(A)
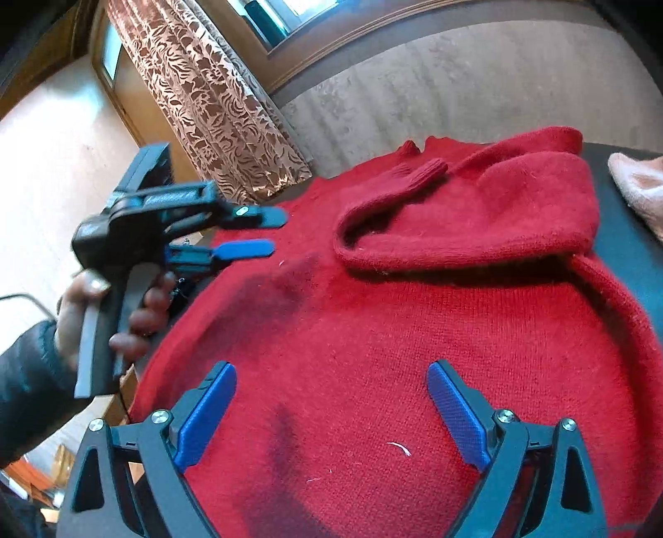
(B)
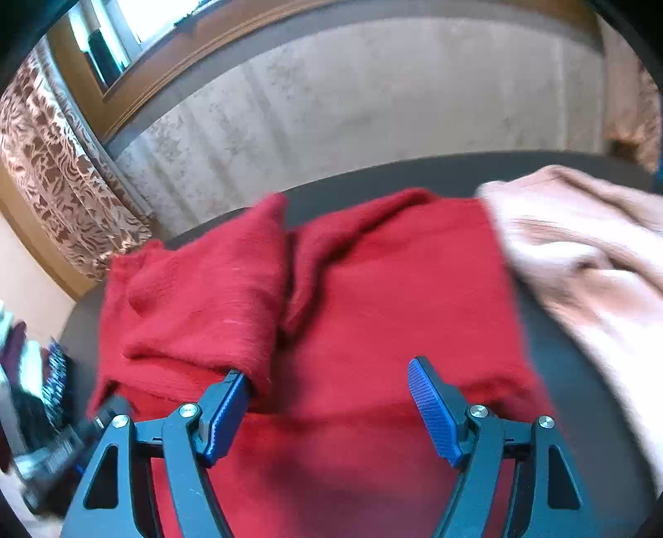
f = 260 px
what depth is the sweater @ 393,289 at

158 mm

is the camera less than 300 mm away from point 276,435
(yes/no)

Yes

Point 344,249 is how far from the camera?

186 mm

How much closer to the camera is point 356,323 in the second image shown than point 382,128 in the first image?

422 mm

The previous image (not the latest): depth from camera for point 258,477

103 mm

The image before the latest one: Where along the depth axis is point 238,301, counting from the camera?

240 mm

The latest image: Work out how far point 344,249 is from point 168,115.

568 mm

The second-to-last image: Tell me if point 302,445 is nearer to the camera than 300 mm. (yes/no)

Yes

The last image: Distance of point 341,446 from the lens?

118 mm

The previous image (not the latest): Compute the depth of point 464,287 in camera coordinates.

135 mm

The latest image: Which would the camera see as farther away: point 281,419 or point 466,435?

Point 281,419

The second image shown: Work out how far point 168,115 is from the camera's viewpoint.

400 mm

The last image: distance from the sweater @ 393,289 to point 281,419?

104 mm

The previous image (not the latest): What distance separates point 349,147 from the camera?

659 mm

